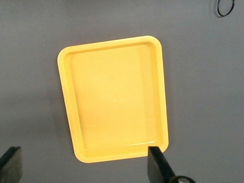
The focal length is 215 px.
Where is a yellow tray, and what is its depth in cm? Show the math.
Position in the image: (110, 43)
Opposite edges: (65, 107), (165, 93)
Apparent size = sqrt((165 - 65)^2 + (107 - 93)^2) = 101 px
Physical size: about 26.7 cm
Distance from the camera = focal length * physical size / apparent size = 215 * 26.7 / 101 = 56.8 cm
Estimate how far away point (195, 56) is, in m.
0.570
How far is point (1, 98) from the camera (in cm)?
61.1
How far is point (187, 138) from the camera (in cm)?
62.3
